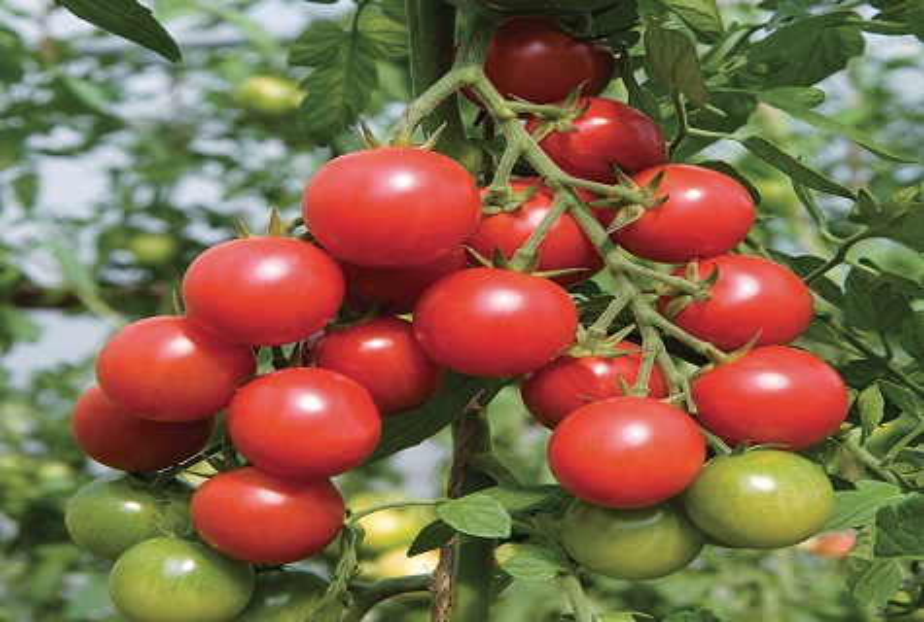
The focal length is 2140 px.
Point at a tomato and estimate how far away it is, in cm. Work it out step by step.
Location: (391, 207)
Edges: (302, 208), (479, 205)
Size in pixels = √((479 - 302)² + (208 - 205)²) = 177 px
Physical size ≈ 4.4 cm
Distance = focal length · physical size / size in pixels = 2140 · 4.4 / 177 = 53.2 cm
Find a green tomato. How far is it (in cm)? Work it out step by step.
Location: (761, 498)
Edges: (683, 500), (833, 498)
Size in pixels = √((833 - 683)² + (500 - 498)²) = 150 px
Physical size ≈ 3.7 cm
Distance = focal length · physical size / size in pixels = 2140 · 3.7 / 150 = 52.8 cm
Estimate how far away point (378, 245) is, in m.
0.530
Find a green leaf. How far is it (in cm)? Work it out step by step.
Location: (794, 166)
Edges: (740, 138), (854, 197)
Size in pixels = √((854 - 740)² + (197 - 138)²) = 128 px
Physical size ≈ 3.5 cm
Distance = focal length · physical size / size in pixels = 2140 · 3.5 / 128 = 58.5 cm
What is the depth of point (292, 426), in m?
0.531
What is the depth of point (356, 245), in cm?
53.1
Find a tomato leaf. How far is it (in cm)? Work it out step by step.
Location: (477, 516)
Edges: (436, 508), (512, 525)
Size in pixels = √((512 - 436)² + (525 - 508)²) = 78 px
Physical size ≈ 1.9 cm
Distance = focal length · physical size / size in pixels = 2140 · 1.9 / 78 = 52.1 cm
